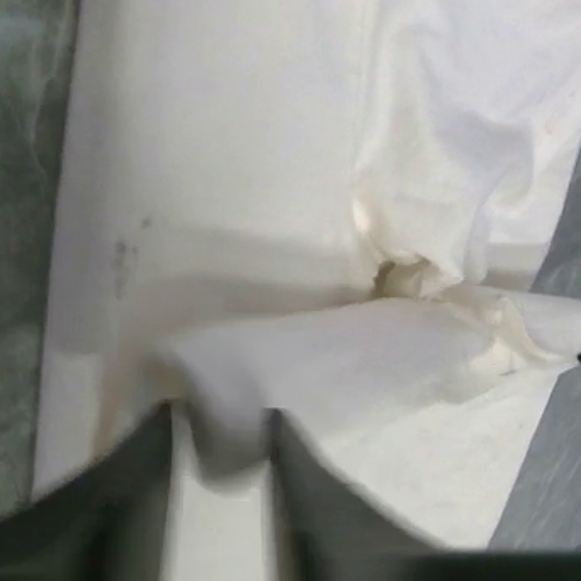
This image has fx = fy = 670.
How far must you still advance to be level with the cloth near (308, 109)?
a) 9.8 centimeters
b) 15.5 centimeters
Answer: a
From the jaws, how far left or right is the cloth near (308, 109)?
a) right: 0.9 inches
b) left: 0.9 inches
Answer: a
